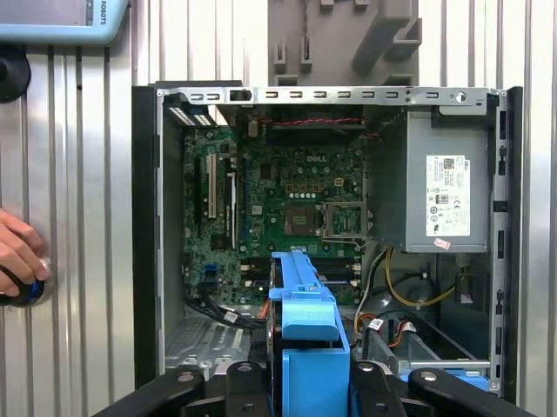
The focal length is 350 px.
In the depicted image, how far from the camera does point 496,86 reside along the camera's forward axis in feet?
1.600

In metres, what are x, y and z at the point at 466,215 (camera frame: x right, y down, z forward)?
(0.183, 0.002, 0.330)

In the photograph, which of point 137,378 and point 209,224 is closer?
point 137,378

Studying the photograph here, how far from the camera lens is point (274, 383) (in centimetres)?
11.4

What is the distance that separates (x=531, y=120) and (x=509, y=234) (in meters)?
0.272

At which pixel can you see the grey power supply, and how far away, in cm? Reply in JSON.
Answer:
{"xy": [439, 186], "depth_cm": 33.0}

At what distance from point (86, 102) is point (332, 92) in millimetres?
372

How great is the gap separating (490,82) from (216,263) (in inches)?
18.28

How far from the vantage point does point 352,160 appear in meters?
0.470

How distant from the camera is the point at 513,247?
1.038ft

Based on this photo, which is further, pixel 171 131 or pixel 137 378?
pixel 171 131

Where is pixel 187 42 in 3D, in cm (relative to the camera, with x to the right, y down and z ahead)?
(-12.7, -24.4, 48.9)

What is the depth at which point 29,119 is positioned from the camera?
493mm

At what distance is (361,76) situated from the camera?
481 millimetres

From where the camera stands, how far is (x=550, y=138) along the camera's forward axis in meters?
0.488

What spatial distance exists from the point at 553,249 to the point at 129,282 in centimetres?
61.4

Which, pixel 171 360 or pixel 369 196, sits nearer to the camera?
pixel 171 360

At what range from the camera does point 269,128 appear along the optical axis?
1.108ft
